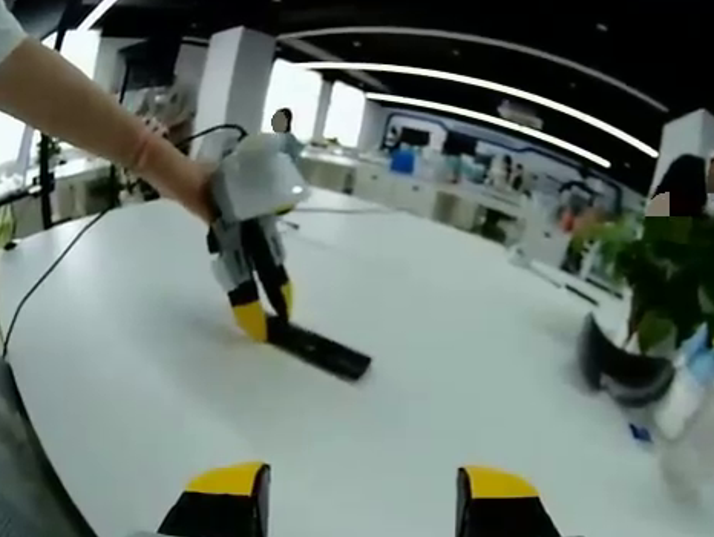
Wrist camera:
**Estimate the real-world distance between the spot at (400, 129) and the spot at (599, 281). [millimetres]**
About 4396 mm.

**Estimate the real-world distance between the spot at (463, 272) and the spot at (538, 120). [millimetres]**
About 5560 mm.

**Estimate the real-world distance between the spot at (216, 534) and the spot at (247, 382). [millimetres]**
About 231 mm.

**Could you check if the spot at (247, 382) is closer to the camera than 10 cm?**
No.

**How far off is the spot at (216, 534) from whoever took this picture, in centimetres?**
About 5.3 cm.

